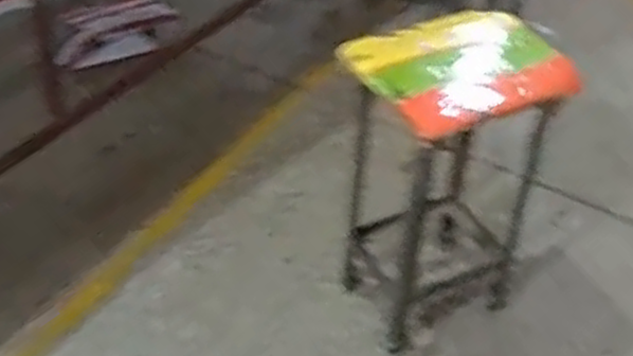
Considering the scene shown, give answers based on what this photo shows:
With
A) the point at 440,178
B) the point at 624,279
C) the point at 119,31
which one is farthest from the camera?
the point at 119,31

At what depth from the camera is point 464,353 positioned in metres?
1.469

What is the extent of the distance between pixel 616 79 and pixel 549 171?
0.712m

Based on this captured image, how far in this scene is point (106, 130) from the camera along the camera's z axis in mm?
1755

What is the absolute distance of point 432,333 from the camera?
58.75 inches

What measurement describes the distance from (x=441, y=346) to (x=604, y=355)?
29.7 cm

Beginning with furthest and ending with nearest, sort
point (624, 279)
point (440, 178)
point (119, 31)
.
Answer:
point (119, 31)
point (624, 279)
point (440, 178)

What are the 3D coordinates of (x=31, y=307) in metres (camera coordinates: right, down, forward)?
(-0.514, 0.231, 1.522)

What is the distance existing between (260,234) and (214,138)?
281mm

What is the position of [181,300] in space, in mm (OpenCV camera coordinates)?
(-243, 219, 1514)

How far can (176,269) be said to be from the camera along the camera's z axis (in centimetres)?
156.4

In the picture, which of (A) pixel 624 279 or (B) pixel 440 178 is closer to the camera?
(B) pixel 440 178

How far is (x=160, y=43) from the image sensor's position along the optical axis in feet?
6.697

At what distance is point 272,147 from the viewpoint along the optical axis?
5.872ft

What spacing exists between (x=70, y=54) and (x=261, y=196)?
1.962 feet

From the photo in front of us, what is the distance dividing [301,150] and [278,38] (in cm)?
45.4

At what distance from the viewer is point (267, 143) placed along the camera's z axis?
1.800 m

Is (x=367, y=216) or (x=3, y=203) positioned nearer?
(x=367, y=216)

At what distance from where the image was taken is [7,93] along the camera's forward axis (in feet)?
5.969

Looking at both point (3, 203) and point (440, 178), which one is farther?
point (3, 203)

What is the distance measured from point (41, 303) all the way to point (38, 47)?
2.054 feet

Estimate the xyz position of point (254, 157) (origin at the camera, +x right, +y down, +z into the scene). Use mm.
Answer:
(-134, -47, 1787)

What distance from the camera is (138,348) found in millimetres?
1432
